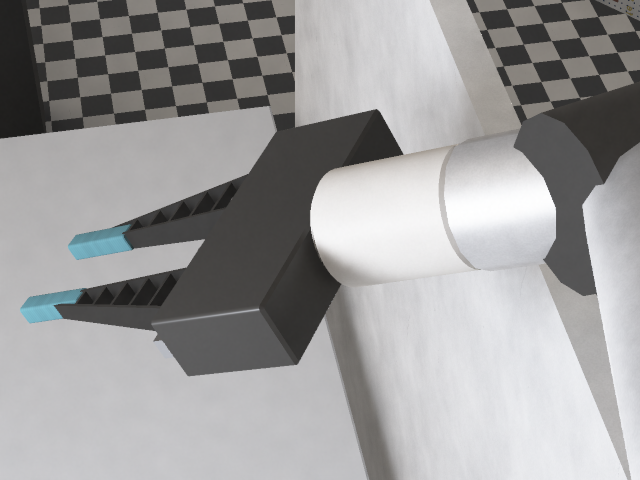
Operator: which of point [192, 55] and point [346, 109] does the camera see from farther away
Answer in a sentence.
Robot: It's point [192, 55].
Operator: Checking: how far is point [97, 405] from my camera right now? Tell me briefly.
Robot: Estimated at 110.3 cm.
Operator: Please compare point [639, 123] and point [154, 214] and say which is nearer to the camera. Answer in a sentence.
Robot: Point [639, 123] is closest.
Operator: Does point [363, 237] sit beyond the 28 cm mark from the camera?
Robot: yes
Operator: What depth does the camera see point [161, 55] at? Answer in a sentence.
Robot: It's 235.9 cm away.
